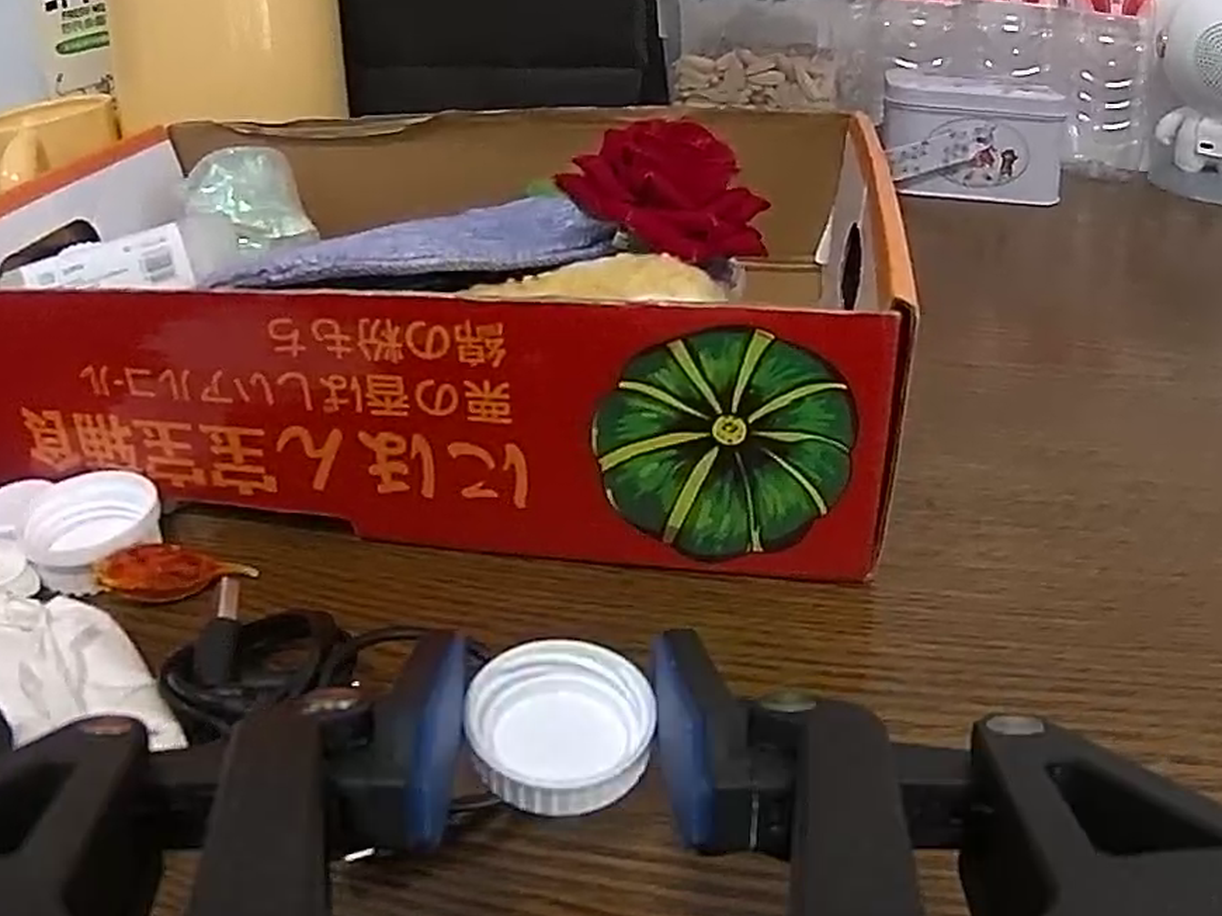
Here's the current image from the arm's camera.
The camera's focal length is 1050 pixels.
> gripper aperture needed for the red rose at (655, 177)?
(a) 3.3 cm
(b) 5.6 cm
(b) 5.6 cm
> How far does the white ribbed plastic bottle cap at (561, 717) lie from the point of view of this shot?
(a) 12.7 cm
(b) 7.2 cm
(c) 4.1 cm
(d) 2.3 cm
(a) 12.7 cm
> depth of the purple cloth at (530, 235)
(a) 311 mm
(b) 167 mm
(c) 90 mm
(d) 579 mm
(a) 311 mm
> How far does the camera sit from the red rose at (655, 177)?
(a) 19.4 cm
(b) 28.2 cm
(b) 28.2 cm
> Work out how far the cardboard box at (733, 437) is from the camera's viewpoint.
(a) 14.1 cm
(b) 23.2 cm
(b) 23.2 cm
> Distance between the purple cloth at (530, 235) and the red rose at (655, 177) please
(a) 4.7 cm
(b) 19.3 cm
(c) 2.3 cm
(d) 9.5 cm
(a) 4.7 cm
